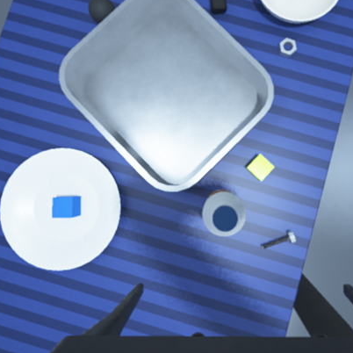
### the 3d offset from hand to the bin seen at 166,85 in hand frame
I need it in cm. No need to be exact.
Left by 10 centimeters / up by 19 centimeters / forward by 37 centimeters

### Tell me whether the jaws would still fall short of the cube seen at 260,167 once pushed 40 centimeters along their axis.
No

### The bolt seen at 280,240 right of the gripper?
Yes

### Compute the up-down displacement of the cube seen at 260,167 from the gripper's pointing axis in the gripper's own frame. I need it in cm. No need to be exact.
Up by 5 centimeters

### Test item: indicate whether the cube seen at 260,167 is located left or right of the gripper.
Right

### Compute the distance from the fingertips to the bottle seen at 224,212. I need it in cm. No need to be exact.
Around 21 centimeters

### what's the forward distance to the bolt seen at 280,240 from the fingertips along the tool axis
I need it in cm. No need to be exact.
Around 34 centimeters

